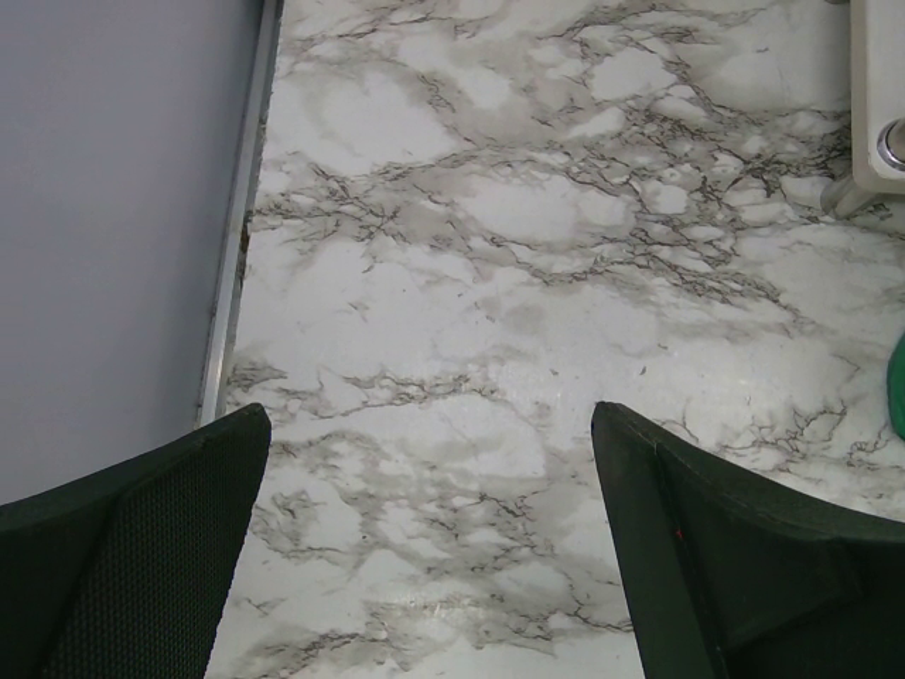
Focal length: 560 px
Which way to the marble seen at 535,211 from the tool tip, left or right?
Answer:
Right, no doubt.
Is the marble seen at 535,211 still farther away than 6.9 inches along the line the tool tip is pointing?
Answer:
Yes
